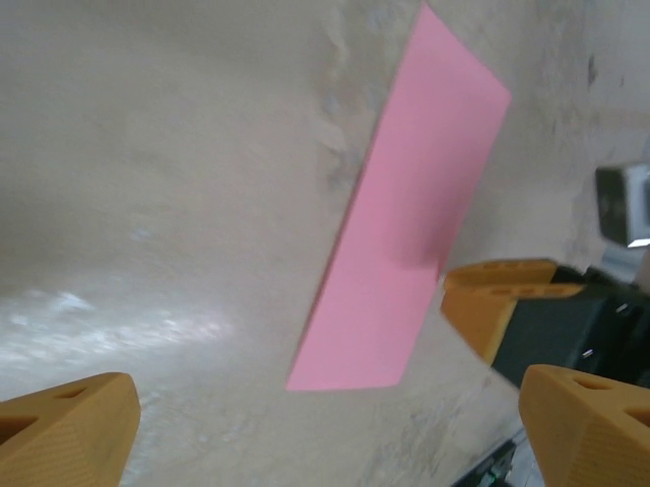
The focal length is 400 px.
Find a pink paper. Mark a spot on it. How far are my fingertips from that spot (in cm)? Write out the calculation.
Where the fingertips would meet: at (324, 385), depth ≈ 9.4 cm
Pink paper: at (448, 103), depth ≈ 21.6 cm
Forward = object depth − fingertip depth = 21.6 − 9.4 = 12.2 cm
Right of the fingertips ≈ 6.9 cm
Down from the fingertips ≈ -10.9 cm
Distance = √(forward² + right² + down²) = √(12.2² + 6.9² + (-10.9)²) = 17.8 cm
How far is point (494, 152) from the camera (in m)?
0.268
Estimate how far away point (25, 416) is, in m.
0.072
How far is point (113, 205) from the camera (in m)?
0.117
